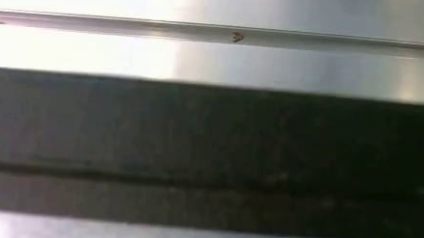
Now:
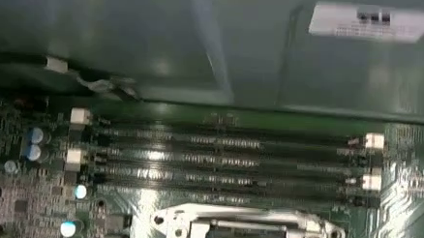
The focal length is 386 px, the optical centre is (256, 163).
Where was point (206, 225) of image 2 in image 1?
out of view
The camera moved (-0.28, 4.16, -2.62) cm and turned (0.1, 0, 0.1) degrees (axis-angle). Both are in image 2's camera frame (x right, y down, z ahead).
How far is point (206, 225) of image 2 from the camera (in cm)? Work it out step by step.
In image 1: out of view, so can't triangulate
Depth ≈ 19.7 cm
